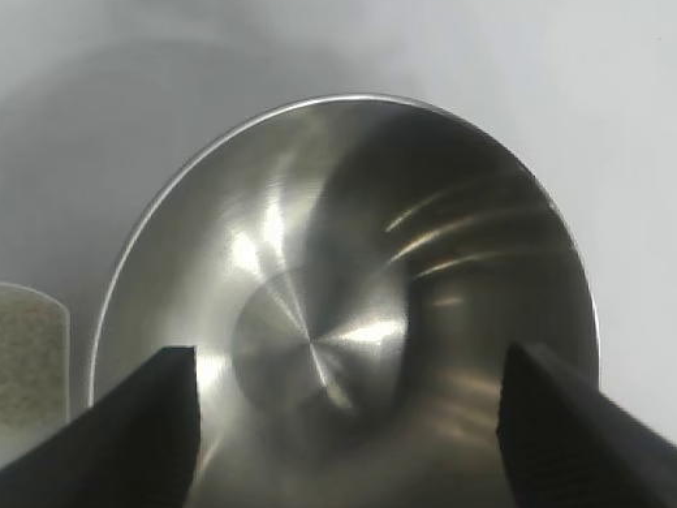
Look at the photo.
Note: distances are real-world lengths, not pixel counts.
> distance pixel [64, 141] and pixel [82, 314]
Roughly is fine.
Approximately 79 mm
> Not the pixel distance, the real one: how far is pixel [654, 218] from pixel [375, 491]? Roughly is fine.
Approximately 264 mm
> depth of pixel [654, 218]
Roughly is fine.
Approximately 442 mm
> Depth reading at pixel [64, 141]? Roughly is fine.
Approximately 308 mm
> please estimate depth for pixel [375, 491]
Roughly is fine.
Approximately 322 mm
